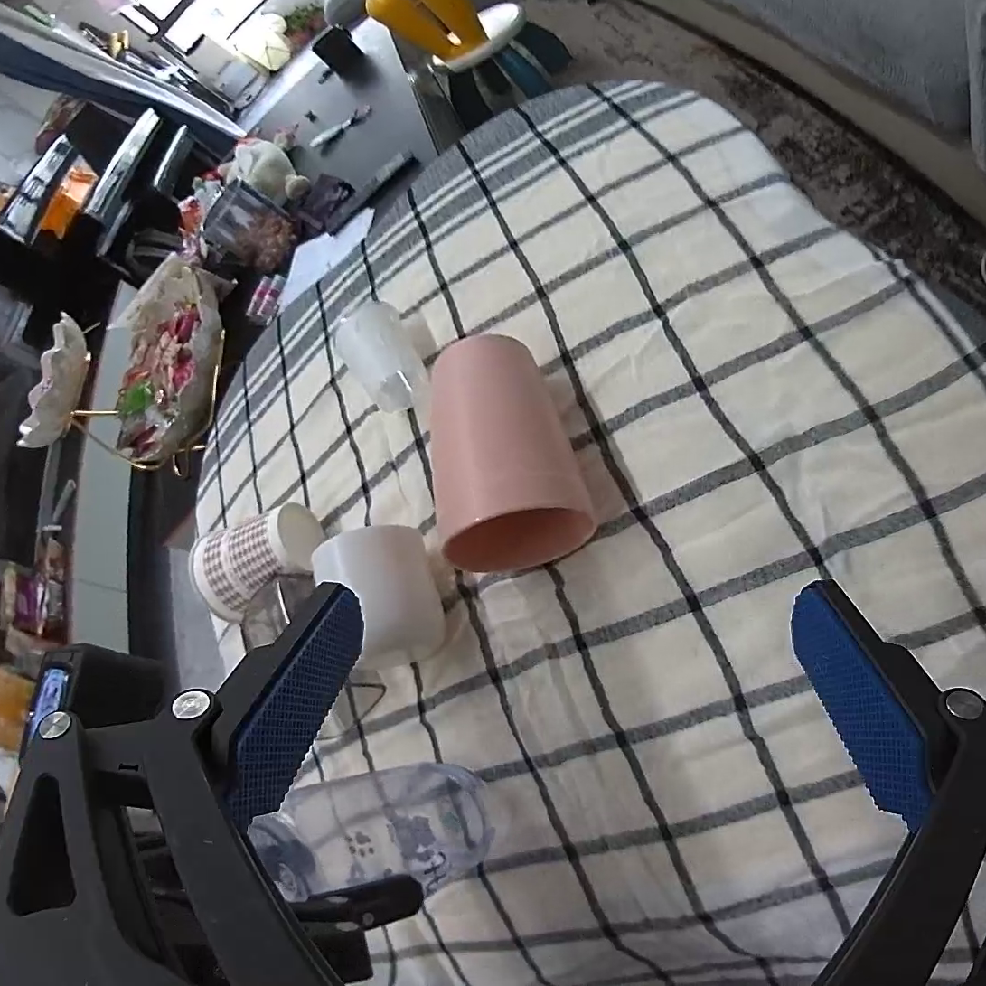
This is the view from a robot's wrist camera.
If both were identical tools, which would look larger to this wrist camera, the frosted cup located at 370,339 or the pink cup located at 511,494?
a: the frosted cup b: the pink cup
b: the pink cup
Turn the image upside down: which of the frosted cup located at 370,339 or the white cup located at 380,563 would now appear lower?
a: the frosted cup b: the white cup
a: the frosted cup
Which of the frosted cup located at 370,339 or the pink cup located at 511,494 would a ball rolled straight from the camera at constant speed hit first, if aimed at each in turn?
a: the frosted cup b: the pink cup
b: the pink cup
